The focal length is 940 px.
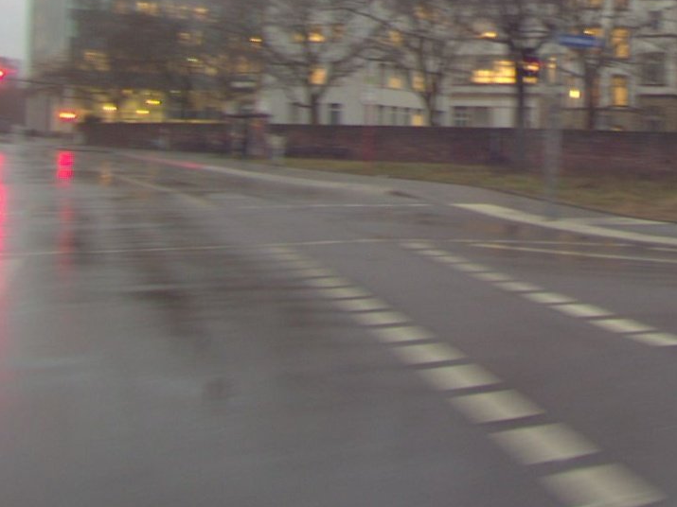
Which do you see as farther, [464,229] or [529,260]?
[464,229]

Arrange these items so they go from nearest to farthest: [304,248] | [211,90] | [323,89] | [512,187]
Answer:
[304,248], [512,187], [323,89], [211,90]

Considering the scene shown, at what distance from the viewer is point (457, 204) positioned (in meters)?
19.4

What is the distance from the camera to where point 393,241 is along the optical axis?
43.0 ft

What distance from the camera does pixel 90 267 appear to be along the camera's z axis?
437 inches

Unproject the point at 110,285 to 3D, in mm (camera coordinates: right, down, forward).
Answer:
(-2172, 265, 9878)

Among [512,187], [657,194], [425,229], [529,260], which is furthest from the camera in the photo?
[512,187]

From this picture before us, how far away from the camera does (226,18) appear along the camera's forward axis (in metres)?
68.2

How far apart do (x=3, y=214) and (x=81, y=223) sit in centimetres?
207

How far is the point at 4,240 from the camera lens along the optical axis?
13866 millimetres

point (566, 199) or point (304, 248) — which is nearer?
point (304, 248)

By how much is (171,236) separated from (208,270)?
366 centimetres

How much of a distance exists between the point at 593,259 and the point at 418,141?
45934 millimetres

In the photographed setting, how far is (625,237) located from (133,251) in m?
7.52

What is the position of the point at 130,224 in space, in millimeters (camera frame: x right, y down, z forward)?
(-3210, -489, 15814)

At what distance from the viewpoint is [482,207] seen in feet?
61.4

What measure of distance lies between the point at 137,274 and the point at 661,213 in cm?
1146

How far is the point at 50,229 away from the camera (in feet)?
48.9

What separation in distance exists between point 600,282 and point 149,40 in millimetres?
60756

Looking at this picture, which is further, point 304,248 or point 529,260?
point 304,248

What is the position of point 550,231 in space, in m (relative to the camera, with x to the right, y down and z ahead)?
(3.54, -0.32, 15.54)

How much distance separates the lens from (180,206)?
1881cm

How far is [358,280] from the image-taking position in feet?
32.4
